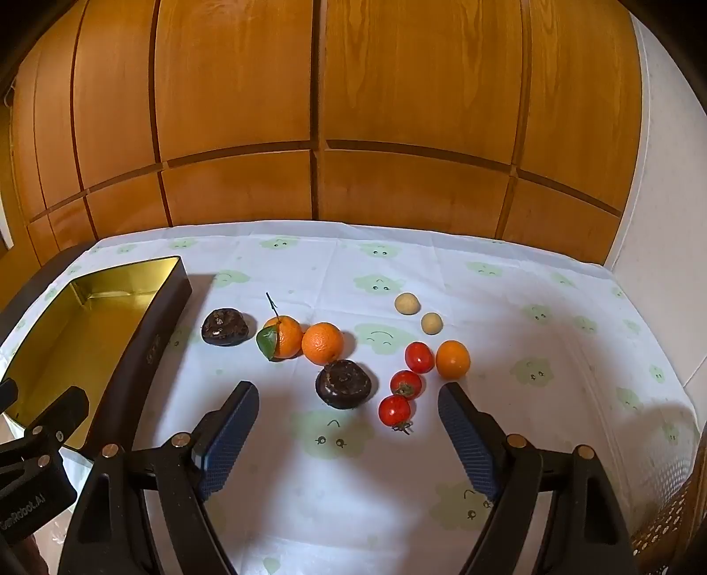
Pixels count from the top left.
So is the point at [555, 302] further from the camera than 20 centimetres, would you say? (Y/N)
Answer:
Y.
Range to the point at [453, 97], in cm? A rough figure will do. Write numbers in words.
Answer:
Thirty-four centimetres.
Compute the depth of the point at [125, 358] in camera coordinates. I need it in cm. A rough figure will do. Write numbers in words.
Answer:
Seventeen centimetres.
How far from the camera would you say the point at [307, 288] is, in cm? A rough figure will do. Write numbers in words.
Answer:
Thirty-five centimetres.
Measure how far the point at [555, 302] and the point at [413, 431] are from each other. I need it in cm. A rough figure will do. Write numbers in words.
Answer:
Thirty-four centimetres.
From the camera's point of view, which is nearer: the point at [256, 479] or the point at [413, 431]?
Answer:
The point at [256, 479].
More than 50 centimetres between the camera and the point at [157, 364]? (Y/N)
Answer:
N.
